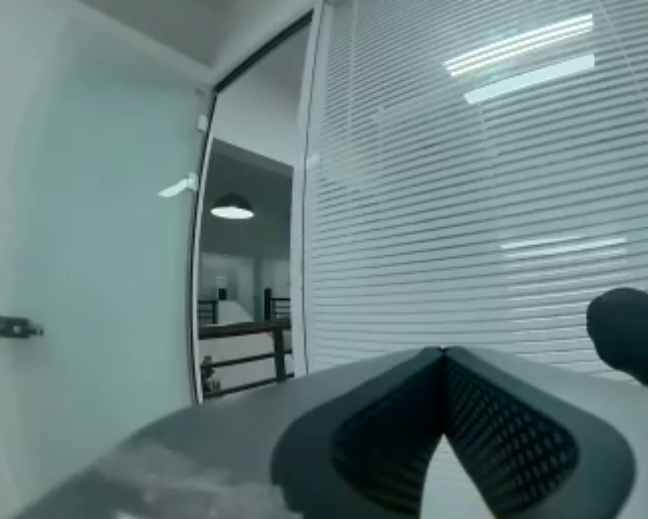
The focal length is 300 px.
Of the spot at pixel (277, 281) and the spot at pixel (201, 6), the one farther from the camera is the spot at pixel (277, 281).
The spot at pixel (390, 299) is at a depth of 0.73 m.
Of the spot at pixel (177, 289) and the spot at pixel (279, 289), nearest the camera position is the spot at pixel (177, 289).
